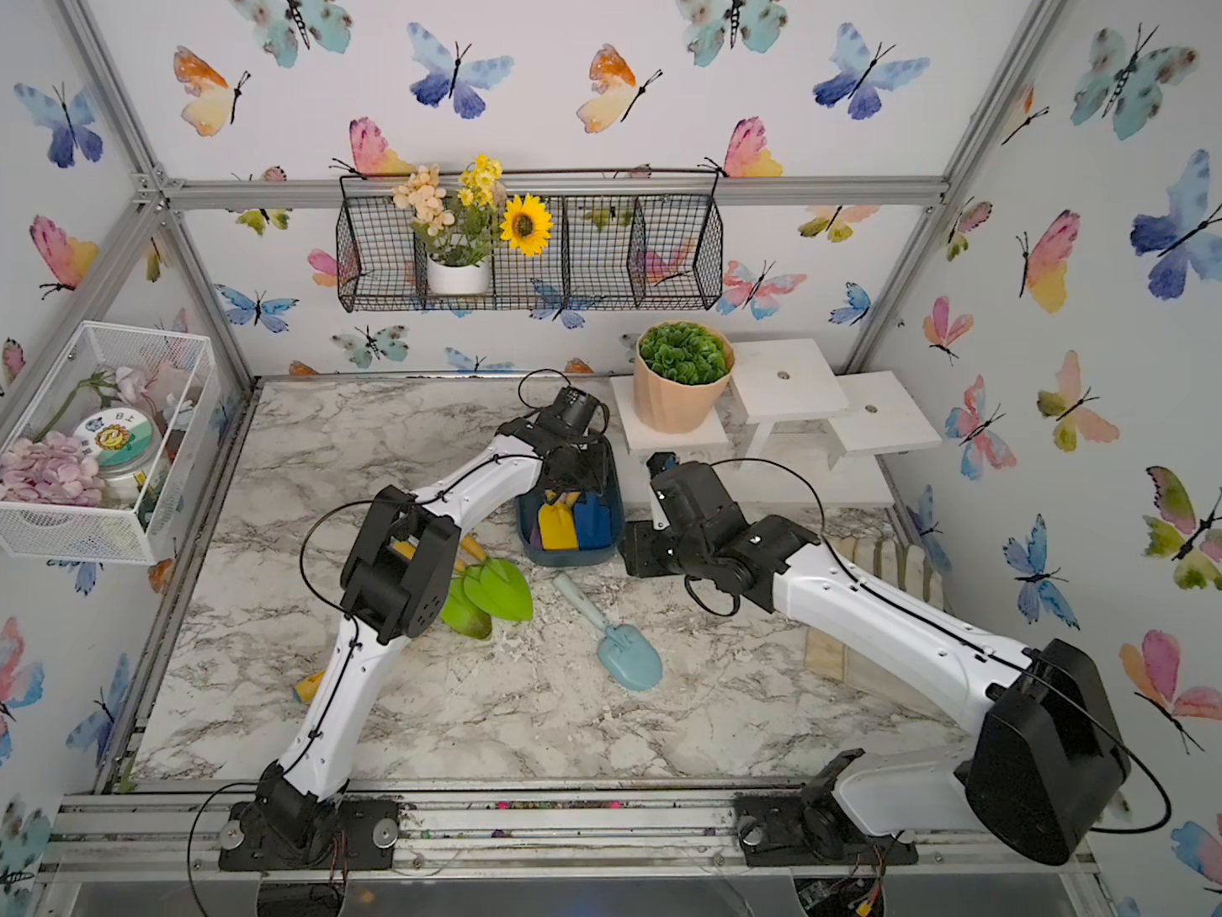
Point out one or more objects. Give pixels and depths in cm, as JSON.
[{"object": "pink artificial hydrangea flowers", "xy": [55, 467], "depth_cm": 60.9}, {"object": "white pot with flowers", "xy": [469, 215], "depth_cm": 87.3}, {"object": "round tin green lid", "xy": [124, 443], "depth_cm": 66.4}, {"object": "terracotta pot green plant", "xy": [683, 368], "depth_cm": 85.2}]
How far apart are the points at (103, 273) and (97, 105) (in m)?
0.228
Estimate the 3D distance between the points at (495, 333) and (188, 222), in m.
0.535
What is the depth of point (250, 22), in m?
0.798
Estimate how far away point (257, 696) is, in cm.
86.3
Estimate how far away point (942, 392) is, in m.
0.998
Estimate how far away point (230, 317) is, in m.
1.156
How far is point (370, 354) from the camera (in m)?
1.242
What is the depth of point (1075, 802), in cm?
42.1
